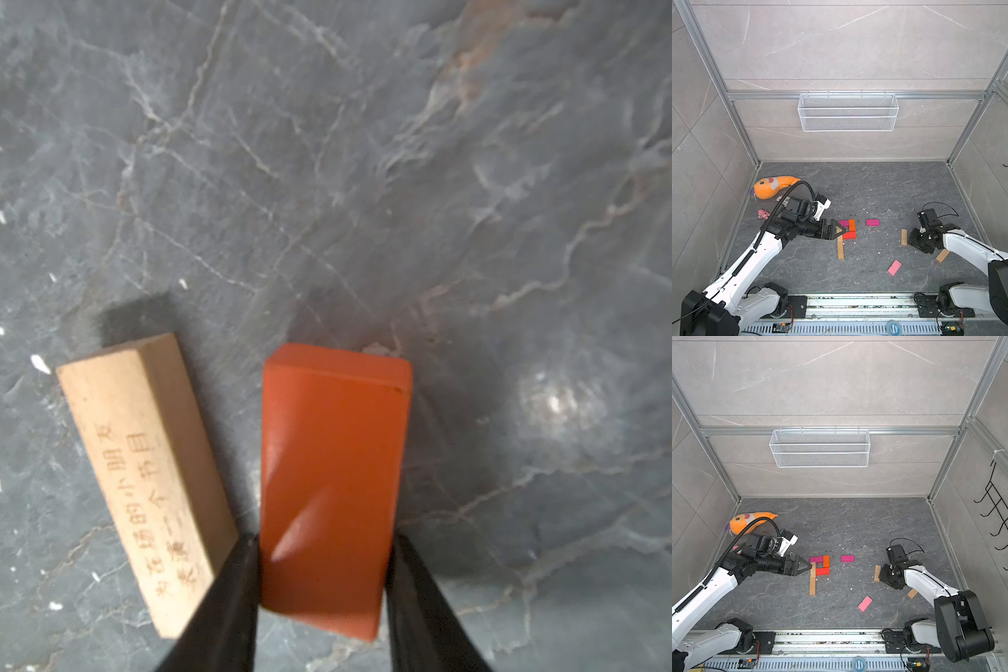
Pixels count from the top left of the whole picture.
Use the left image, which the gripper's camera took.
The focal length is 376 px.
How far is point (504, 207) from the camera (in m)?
0.075
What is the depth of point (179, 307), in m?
0.097
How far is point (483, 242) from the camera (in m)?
0.078
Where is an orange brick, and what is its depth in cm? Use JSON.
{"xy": [334, 465], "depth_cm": 7.7}
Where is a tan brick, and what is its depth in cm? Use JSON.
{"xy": [135, 454], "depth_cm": 9.2}
